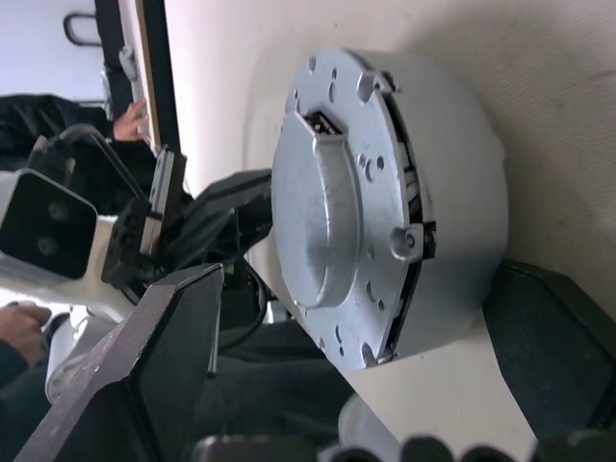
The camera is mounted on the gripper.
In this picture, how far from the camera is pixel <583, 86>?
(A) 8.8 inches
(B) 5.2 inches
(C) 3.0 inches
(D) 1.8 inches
(C) 3.0 inches

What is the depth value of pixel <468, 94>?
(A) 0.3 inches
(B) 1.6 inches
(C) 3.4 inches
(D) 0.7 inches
(C) 3.4 inches

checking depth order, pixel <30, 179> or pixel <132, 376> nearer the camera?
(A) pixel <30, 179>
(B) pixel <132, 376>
(B) pixel <132, 376>

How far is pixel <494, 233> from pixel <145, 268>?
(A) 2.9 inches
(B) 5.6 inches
(B) 5.6 inches

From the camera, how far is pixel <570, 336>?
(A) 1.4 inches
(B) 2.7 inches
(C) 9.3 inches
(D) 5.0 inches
(B) 2.7 inches

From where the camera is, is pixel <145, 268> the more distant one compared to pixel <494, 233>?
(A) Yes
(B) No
(A) Yes

